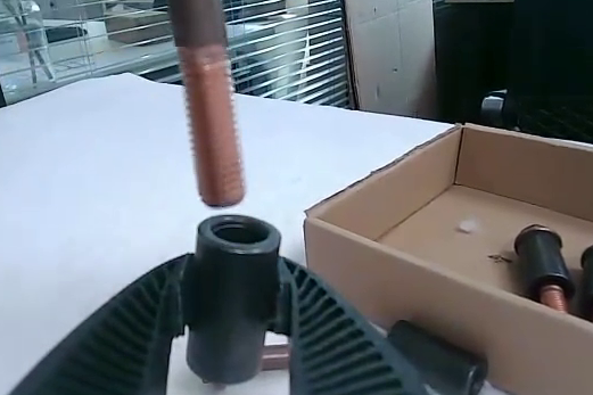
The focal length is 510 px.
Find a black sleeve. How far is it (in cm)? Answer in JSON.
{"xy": [231, 289], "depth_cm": 11.7}
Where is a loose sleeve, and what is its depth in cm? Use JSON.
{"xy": [437, 361], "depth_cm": 20.4}
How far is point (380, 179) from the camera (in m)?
0.295
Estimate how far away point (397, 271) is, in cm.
21.9
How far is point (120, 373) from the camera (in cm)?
8.9
